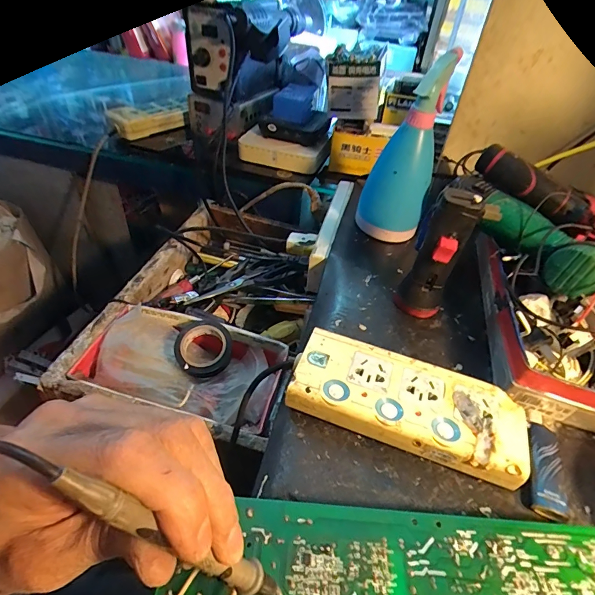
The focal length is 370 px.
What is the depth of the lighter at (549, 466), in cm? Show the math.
Edges: (543, 424), (551, 519)
Actual span ≈ 7.0 cm
Span in pixels = √((551 − 543)² + (519 − 424)²) = 95 px
Distance = focal length × actual span ÷ span in pixels = 370 × 7.0 ÷ 95 = 27.3 cm
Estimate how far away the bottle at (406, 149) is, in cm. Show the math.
Edges: (446, 51), (390, 243)
Actual span ≈ 23.9 cm
Span in pixels = √((446 − 390)² + (243 − 51)²) = 200 px
Distance = focal length × actual span ÷ span in pixels = 370 × 23.9 ÷ 200 = 44.2 cm
